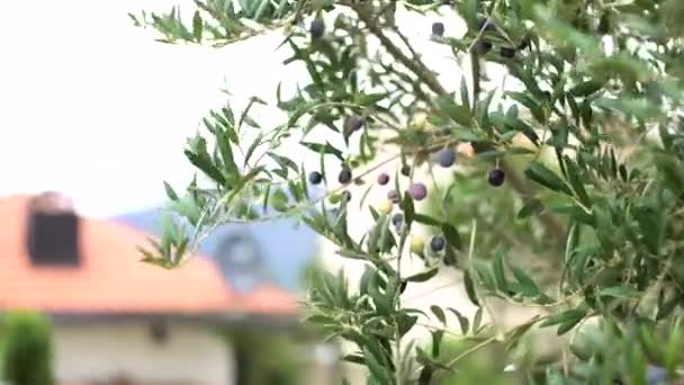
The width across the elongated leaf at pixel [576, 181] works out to 1 cm.
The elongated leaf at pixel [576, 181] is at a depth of 186 cm.
